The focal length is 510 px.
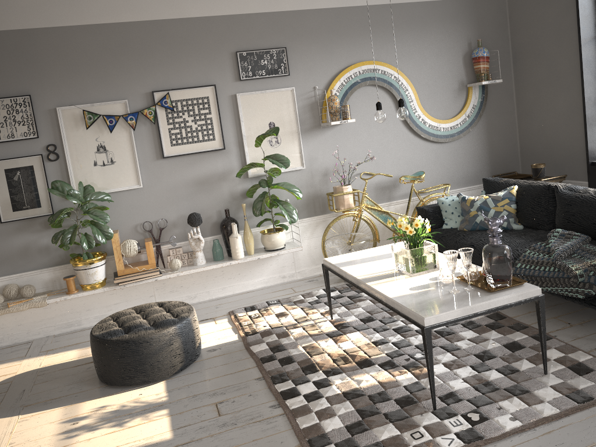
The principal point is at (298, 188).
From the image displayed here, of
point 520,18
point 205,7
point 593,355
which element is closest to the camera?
point 593,355

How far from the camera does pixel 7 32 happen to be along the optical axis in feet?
14.0

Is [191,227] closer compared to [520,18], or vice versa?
[191,227]

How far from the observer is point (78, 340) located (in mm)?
4295

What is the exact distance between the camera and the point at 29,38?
4.31 meters

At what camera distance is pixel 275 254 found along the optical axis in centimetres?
479

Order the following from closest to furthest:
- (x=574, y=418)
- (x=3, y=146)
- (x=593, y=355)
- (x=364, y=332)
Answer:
(x=574, y=418)
(x=593, y=355)
(x=364, y=332)
(x=3, y=146)

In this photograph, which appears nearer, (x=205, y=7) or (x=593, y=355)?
(x=593, y=355)

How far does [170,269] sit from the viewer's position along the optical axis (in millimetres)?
4693

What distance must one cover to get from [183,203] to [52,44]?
1751 millimetres

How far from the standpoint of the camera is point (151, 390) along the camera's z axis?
128 inches

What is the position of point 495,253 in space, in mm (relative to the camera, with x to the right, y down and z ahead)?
(1057, 350, 2763)

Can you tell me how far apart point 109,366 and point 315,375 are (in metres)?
1.33

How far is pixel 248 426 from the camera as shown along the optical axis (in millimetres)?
2715

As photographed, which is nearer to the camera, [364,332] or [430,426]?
[430,426]

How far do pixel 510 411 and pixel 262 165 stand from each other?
297cm

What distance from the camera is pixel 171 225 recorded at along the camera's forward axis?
4783 mm

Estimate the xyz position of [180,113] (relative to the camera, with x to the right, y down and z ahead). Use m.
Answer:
(-1.08, -0.69, 4.71)

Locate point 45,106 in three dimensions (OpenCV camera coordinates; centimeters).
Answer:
(-215, -69, 439)

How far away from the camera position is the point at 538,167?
5.18 m

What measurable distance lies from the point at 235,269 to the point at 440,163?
97.8 inches

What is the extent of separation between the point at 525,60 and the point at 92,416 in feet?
17.2

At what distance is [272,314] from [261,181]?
1180 millimetres
